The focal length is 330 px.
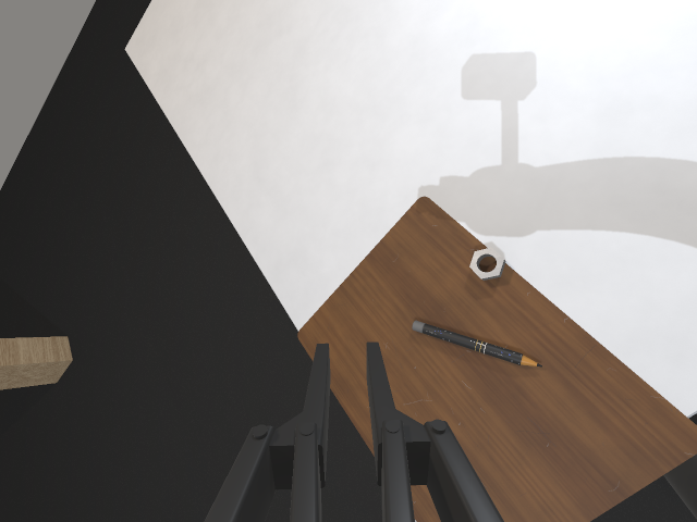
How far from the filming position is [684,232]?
0.303m

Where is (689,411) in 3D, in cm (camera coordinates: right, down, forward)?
(29.1, 12.9, 28.4)

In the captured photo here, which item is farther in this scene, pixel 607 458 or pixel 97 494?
pixel 97 494

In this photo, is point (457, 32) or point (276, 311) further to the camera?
point (276, 311)

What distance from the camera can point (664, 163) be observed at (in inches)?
12.51

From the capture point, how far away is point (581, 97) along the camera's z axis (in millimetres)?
363

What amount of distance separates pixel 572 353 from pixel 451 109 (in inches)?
12.70

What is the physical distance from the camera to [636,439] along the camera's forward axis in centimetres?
29.8

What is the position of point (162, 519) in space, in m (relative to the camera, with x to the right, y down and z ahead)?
(-0.888, 1.237, 1.592)

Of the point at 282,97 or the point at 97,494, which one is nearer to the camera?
the point at 282,97

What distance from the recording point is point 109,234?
2.311 metres

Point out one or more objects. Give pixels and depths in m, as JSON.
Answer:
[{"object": "nut", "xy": [482, 255], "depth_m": 0.374}, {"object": "marker", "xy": [474, 344], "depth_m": 0.367}]

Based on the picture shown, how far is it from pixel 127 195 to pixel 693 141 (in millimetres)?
2692

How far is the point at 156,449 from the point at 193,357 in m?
0.525

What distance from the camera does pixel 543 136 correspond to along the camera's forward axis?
375 millimetres

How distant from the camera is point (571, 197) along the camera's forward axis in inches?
13.88

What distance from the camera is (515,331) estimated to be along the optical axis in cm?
35.9

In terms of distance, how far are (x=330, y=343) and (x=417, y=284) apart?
15.2cm
